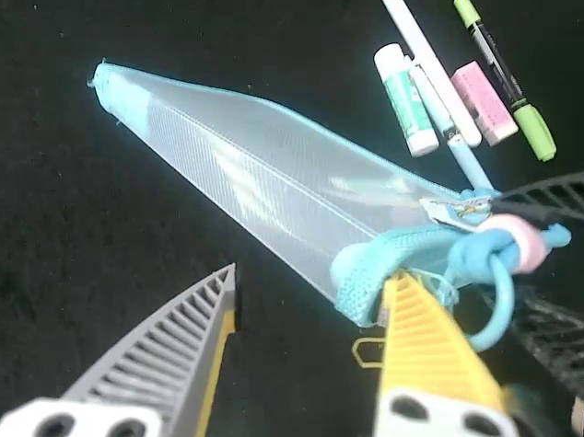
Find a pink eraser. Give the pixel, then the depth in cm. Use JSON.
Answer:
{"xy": [484, 102], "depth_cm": 26.4}

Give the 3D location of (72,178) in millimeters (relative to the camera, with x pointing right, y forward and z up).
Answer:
(-153, 289, 28)

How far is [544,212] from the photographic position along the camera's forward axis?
12.8cm

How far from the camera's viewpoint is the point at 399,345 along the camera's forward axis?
9.9cm

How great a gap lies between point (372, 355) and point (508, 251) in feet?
0.499

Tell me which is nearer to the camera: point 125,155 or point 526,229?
point 526,229

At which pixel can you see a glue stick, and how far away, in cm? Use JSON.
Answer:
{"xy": [407, 100], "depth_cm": 26.2}

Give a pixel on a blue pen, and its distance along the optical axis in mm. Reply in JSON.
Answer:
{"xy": [460, 152], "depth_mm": 264}

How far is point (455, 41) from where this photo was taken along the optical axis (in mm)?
284

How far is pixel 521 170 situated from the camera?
26.5cm

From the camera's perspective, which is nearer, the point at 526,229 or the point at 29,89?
the point at 526,229

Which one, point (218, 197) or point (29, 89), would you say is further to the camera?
point (29, 89)

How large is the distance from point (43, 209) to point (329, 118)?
20.7 cm

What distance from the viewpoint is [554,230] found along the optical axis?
0.130 m

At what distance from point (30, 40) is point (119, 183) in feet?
0.453

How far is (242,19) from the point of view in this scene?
0.991 ft

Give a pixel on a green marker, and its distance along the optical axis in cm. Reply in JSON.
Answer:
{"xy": [504, 74], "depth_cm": 27.2}

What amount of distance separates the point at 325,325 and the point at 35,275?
19.6 cm

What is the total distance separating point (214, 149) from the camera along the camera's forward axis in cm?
18.6

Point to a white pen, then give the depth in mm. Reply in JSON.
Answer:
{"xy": [430, 72], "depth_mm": 272}

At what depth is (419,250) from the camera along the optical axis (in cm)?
13.3

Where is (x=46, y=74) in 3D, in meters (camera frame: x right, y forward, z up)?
(-0.181, 0.304, 0.106)
